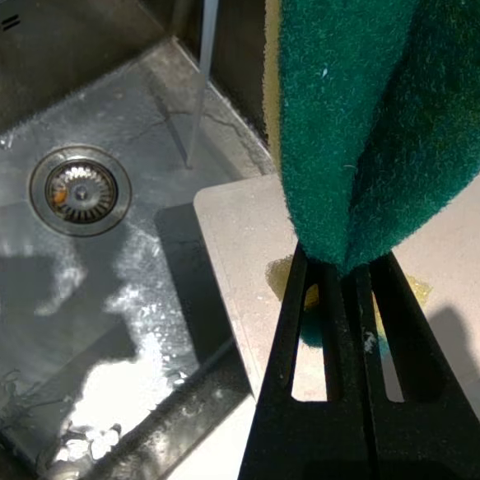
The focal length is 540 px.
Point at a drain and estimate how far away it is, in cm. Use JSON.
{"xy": [79, 183], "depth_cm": 64.6}
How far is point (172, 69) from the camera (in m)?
0.716
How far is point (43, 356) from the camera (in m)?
0.588
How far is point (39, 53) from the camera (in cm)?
55.2
